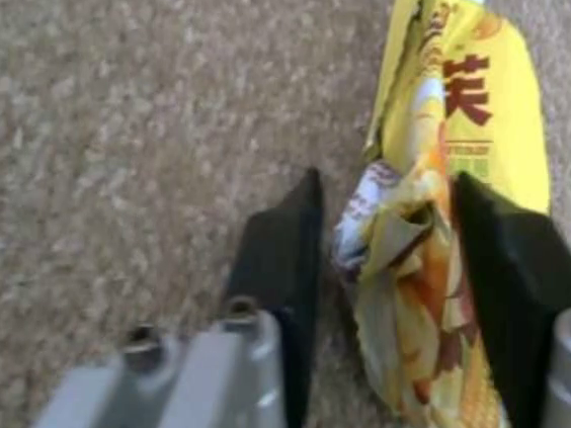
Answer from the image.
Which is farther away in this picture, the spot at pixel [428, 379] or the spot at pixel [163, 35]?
spot at pixel [163, 35]
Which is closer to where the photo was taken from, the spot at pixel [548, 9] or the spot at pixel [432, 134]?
spot at pixel [432, 134]
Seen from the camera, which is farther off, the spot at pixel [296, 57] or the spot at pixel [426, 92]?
spot at pixel [296, 57]
